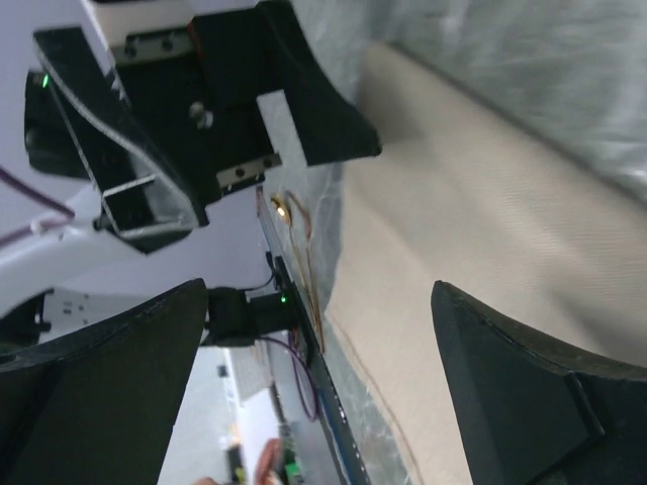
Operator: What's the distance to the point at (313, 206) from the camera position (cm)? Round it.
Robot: roughly 45 centimeters
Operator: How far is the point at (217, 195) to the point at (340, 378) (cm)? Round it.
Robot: roughly 30 centimeters
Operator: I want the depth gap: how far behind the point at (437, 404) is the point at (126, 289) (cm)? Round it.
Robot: roughly 59 centimeters
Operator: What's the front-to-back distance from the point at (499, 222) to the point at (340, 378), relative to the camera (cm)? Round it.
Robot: roughly 29 centimeters
